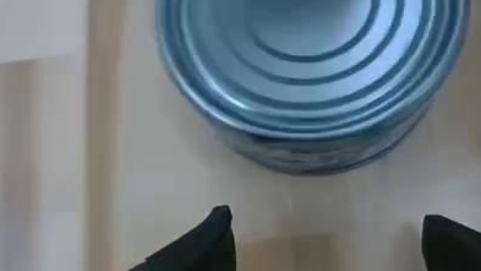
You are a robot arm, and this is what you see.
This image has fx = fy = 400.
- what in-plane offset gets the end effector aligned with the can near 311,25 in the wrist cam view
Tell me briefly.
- Roughly 0.007 m left and 0.053 m up.
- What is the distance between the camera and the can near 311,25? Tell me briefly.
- Estimated at 0.095 m.
